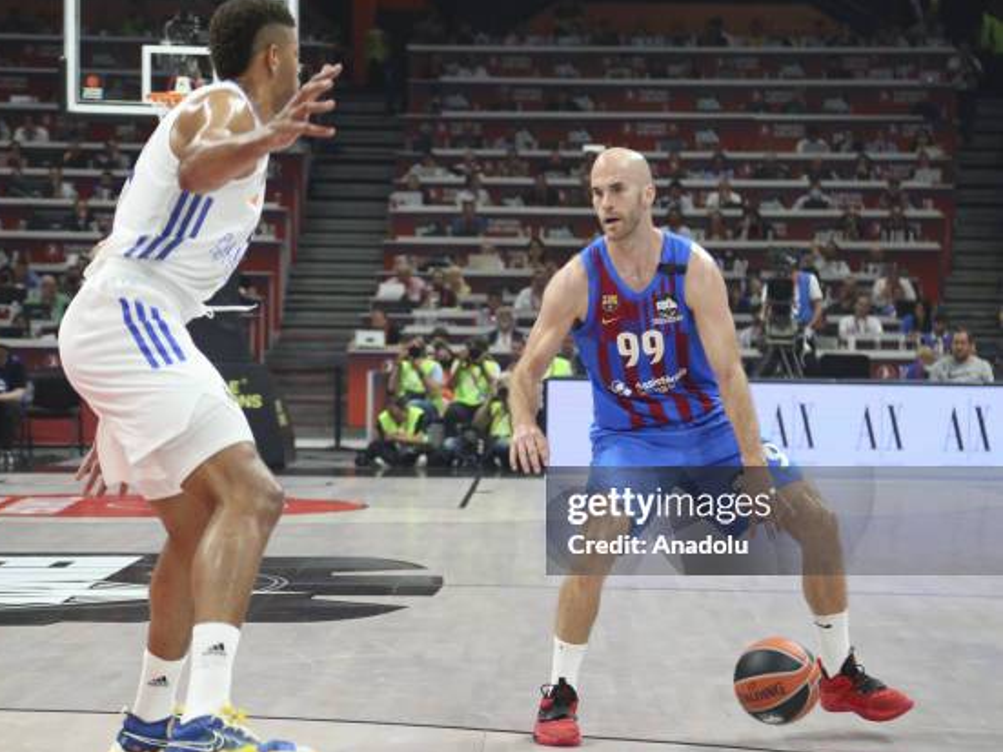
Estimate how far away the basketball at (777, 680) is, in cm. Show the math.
Edges: (777, 637), (777, 725)
True size ≈ 27.0 cm
Size in pixels = 725 - 637 = 88 px
Focal length ≈ 1550 px
Depth = focal length * true size / size in pixels = 1550 * 27.0 / 88 = 475.6 cm
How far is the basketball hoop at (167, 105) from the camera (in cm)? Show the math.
Edges: (154, 114), (184, 93)
True size ≈ 32.3 cm
Size in pixels = sqrt((184 - 154)^2 + (114 - 93)^2) = 37 px
Depth = focal length * true size / size in pixels = 1550 * 32.3 / 37 = 1353.1 cm
